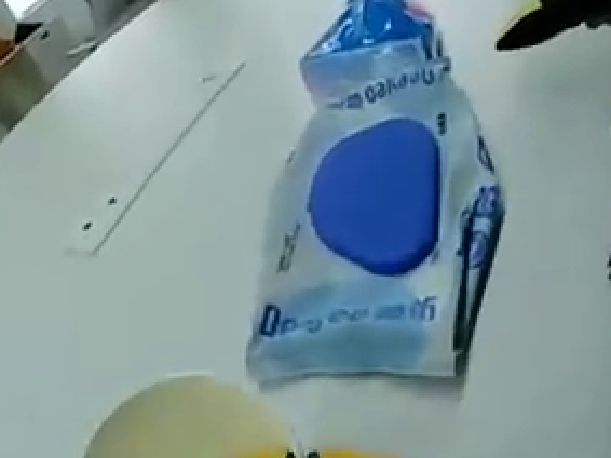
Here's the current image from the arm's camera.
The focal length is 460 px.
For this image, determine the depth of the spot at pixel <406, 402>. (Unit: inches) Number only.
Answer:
8
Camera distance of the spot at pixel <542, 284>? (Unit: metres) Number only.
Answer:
0.20
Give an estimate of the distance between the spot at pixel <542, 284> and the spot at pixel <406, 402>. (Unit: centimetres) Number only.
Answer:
9
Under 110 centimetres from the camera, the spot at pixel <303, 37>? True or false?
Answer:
true
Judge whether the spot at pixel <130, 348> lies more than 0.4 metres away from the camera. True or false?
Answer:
false
